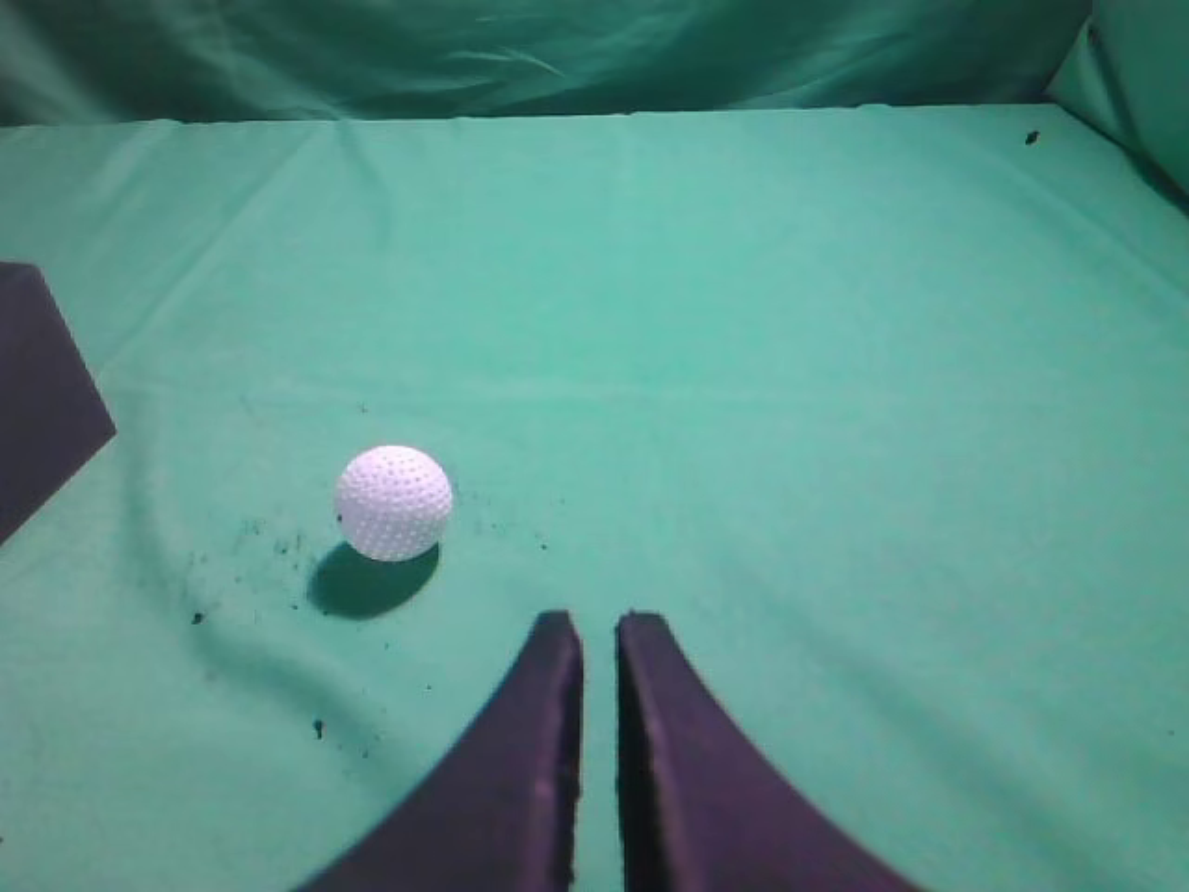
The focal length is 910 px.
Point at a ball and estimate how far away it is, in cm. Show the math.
Pixel: (394, 504)
Edge pixels: (335, 503), (452, 503)
Apparent size = 452 − 335 = 117 px
Actual size ≈ 3.7 cm
Depth = focal length × actual size ÷ apparent size = 910 × 3.7 ÷ 117 = 28.8 cm
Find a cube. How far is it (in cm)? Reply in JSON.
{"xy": [38, 398], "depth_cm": 33.6}
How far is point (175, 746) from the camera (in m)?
0.26
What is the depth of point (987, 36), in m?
0.63
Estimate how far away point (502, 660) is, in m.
0.27
